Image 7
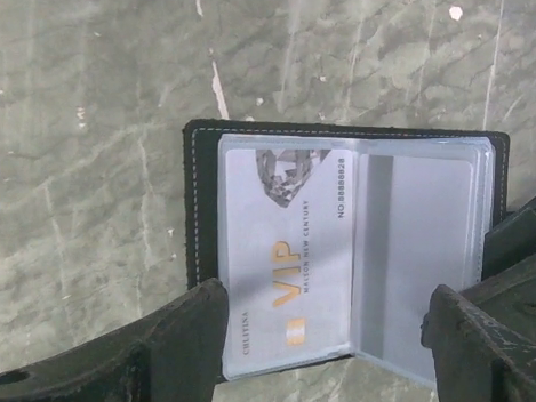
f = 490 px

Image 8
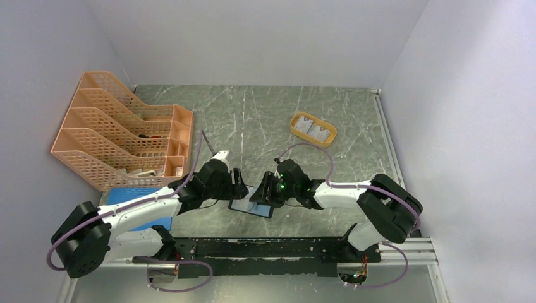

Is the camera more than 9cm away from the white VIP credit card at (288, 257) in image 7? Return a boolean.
true

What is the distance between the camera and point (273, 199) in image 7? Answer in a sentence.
Point (273, 199) in image 7 has a depth from the camera of 19.4cm.

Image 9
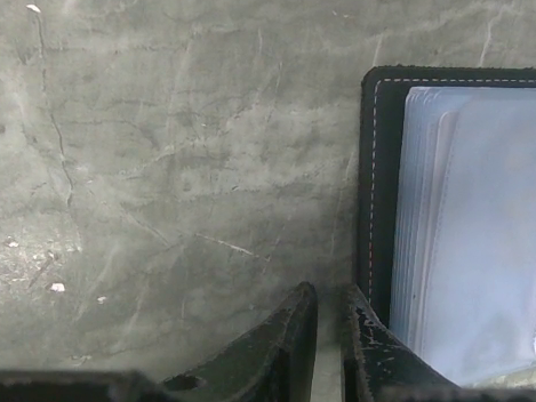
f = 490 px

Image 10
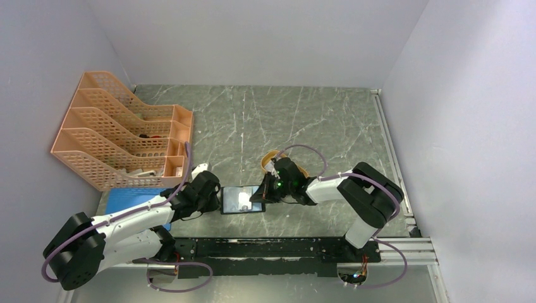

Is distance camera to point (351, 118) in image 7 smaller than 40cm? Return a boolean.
true

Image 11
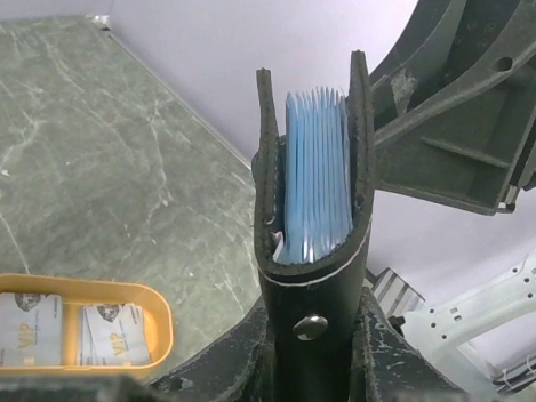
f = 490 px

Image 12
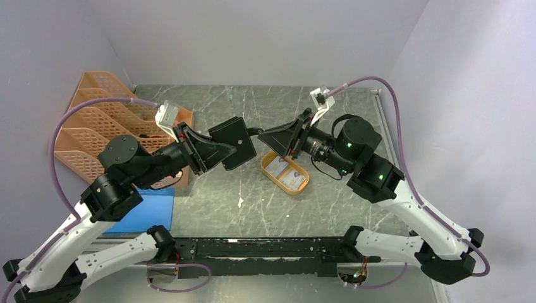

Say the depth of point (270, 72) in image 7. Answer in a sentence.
The distance from the camera to point (270, 72) in image 7 comes out to 20.0cm.

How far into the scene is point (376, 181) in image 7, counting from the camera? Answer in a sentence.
From where the picture was taken, point (376, 181) in image 7 is about 19.9cm away.

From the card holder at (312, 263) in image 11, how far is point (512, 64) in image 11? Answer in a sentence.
Going straight from the card holder at (312, 263) in image 11 to point (512, 64) in image 11 covers 15.7cm.

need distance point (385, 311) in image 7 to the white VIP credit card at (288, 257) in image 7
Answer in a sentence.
A string stretched from point (385, 311) in image 7 to the white VIP credit card at (288, 257) in image 7 would measure 4.7cm.

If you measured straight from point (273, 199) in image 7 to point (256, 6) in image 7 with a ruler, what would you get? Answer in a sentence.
Point (273, 199) in image 7 and point (256, 6) in image 7 sit about 7.4cm from each other.

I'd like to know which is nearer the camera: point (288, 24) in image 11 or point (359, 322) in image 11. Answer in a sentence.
For point (288, 24) in image 11 versus point (359, 322) in image 11, closer to the camera is point (359, 322) in image 11.

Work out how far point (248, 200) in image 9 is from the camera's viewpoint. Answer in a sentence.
In camera coordinates, point (248, 200) in image 9 has a depth of 14.0cm.

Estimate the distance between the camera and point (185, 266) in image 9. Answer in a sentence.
The estimated depth of point (185, 266) in image 9 from the camera is 14.3cm.

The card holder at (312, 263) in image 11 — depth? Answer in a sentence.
Relative to the camera, the card holder at (312, 263) in image 11 sits at a depth of 8.3cm.

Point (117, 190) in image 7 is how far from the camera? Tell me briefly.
From the lens, point (117, 190) in image 7 is about 18.7cm away.

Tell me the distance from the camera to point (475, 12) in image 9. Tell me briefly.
The camera depth at point (475, 12) in image 9 is 13.5cm.

